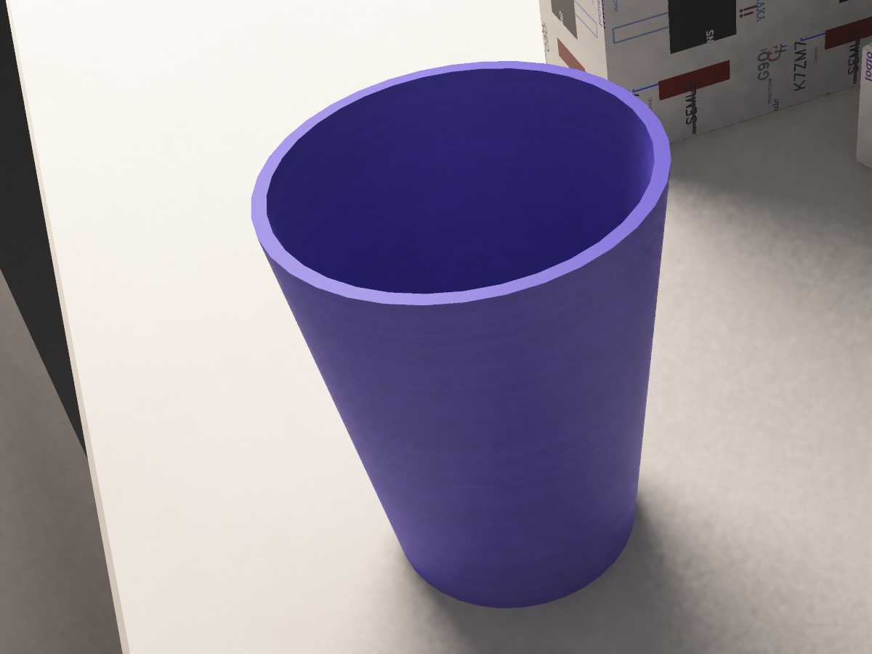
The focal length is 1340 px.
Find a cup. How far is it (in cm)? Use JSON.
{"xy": [496, 373], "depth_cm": 23.8}
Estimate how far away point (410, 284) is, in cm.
30.6
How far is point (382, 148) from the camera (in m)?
0.288
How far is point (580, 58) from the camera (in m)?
0.421
